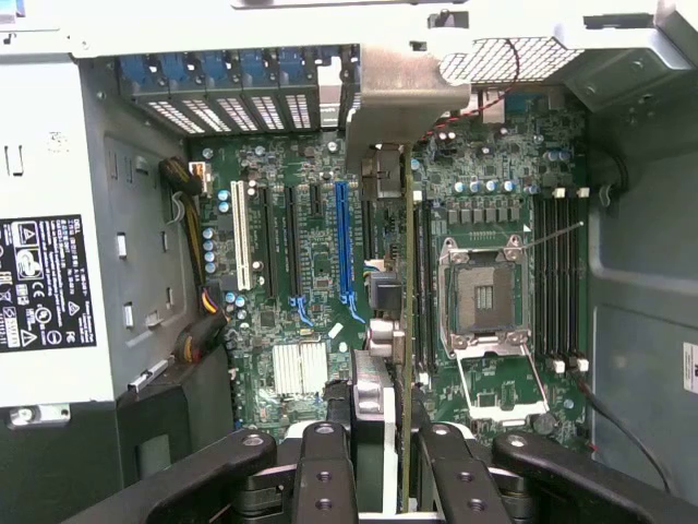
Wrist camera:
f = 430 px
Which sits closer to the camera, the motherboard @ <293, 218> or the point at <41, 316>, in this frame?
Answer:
The point at <41, 316>
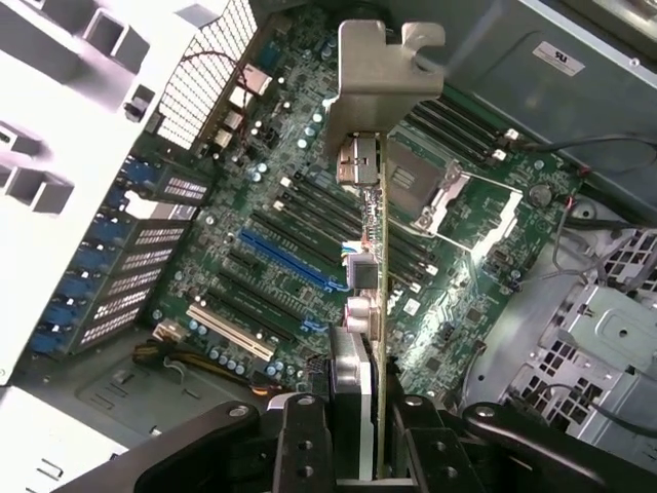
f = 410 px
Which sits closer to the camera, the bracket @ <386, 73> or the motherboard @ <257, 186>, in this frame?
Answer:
The bracket
